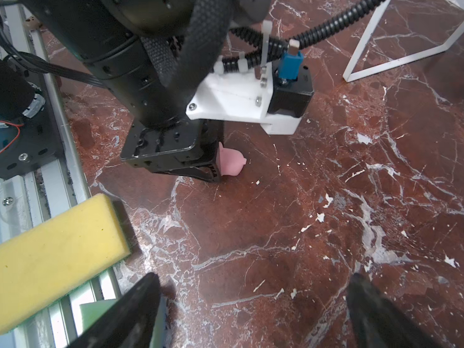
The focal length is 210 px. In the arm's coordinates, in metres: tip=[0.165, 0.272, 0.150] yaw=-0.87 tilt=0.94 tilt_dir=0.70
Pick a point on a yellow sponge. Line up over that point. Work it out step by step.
Yellow sponge: pixel (40, 265)
Going straight down, the gripper lands at: (248, 280)
Offset right in the picture ≈ -0.199 m
Offset up in the picture ≈ 0.014 m
Picture right, in the arm's axes = (cos(yaw), sin(yaw)) = (cos(-0.87), sin(-0.87)) = (0.645, -0.764)
Picture up, in the arm's axes = (-sin(yaw), cos(yaw)) = (0.764, 0.645)
Move = offset right × picture right + offset up × picture up = -0.199 × (0.645, -0.764) + 0.014 × (0.764, 0.645) = (-0.118, 0.161) m
Target = tip + move = (0.165, 0.272) + (-0.118, 0.161) = (0.047, 0.433) m
Distance to move = √((-0.118)² + 0.161²) = 0.200 m
Lined up to begin with (within 0.02 m)? 0.200 ≥ 0.02, so no
